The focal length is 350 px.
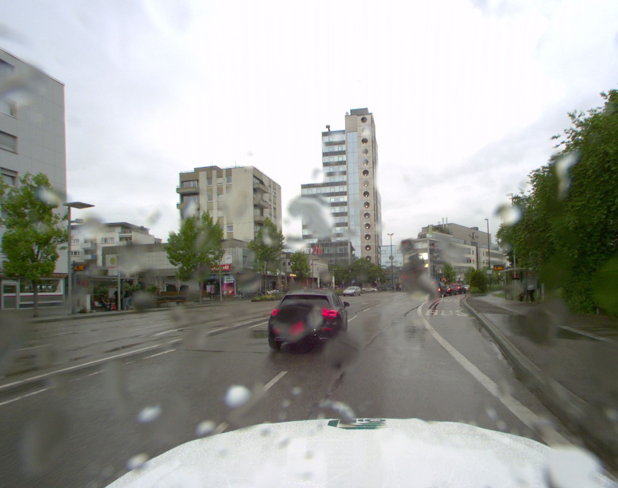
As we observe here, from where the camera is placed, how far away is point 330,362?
7.21 m

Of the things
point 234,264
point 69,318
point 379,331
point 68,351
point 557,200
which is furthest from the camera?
point 234,264

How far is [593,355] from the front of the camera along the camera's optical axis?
240 inches

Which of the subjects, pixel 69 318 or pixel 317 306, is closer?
pixel 317 306

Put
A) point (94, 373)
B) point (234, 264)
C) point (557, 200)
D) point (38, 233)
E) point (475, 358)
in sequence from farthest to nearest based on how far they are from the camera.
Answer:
point (234, 264), point (38, 233), point (557, 200), point (475, 358), point (94, 373)

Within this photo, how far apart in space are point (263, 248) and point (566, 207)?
38.9 meters

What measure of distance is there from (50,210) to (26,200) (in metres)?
1.43

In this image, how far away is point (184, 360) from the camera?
7.16m

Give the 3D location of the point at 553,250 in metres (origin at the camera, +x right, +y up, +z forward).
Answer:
(13.39, -0.33, 17.95)

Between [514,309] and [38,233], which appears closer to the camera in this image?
[514,309]

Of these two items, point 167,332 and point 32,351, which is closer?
point 32,351

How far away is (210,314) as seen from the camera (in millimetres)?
20059

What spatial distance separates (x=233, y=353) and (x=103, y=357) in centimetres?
257

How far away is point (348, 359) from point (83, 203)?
19.7 meters

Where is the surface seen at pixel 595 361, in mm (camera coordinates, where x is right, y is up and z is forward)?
(5098, -2041, 5542)

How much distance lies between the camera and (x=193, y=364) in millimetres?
6780

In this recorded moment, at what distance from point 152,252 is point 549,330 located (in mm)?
52181

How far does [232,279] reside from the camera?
164 feet

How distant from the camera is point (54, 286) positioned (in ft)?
110

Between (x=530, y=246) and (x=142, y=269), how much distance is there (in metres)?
43.7

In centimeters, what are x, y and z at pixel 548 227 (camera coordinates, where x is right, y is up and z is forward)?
(1228, 88, 1693)

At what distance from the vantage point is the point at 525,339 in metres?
8.27

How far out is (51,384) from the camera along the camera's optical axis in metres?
5.59
